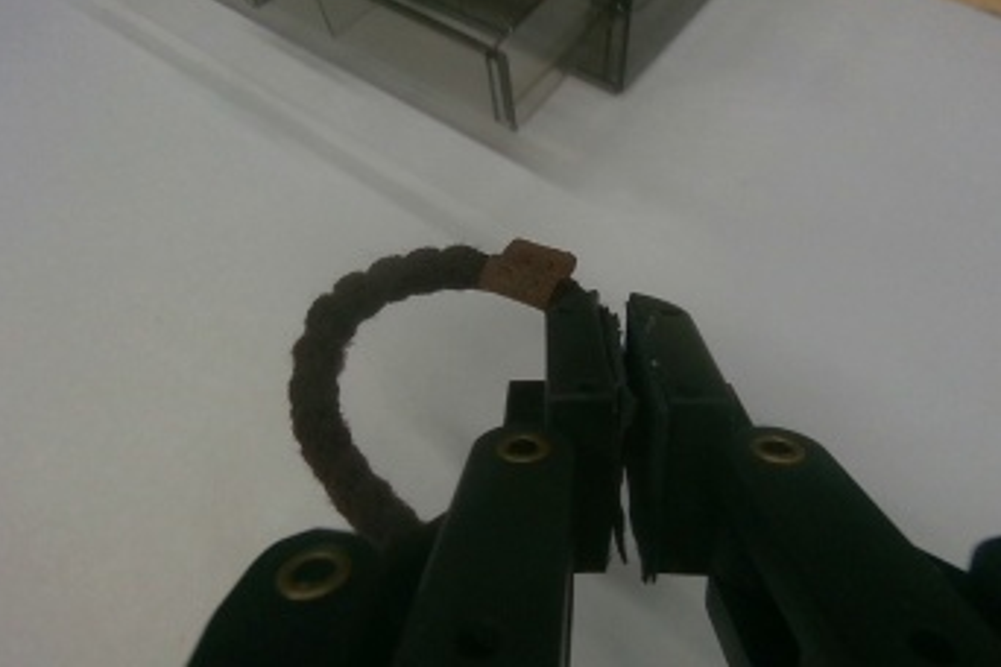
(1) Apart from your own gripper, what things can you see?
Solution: A dark brown rope loop with a reddish-brown tag, a clear plastic container and a white surface
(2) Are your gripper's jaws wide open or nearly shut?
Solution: My gripper's jaws are nearly shut, with only a narrow gap between them.
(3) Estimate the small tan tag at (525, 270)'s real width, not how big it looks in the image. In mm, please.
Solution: 12 millimeters
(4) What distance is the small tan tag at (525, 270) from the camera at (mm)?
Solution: 99 millimeters
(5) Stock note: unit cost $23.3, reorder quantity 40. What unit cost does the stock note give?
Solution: The stock note gives a unit cost of $23.3.
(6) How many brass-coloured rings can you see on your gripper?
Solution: Three
